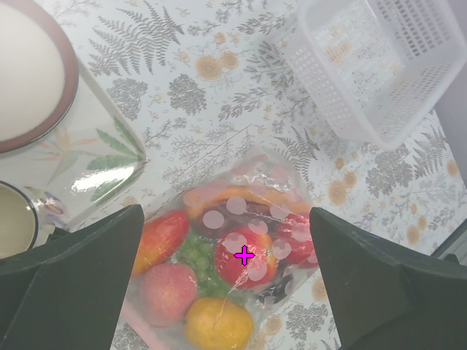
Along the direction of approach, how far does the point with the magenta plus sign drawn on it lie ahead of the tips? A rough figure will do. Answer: about 0.06 m
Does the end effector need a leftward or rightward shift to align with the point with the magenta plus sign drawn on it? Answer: right
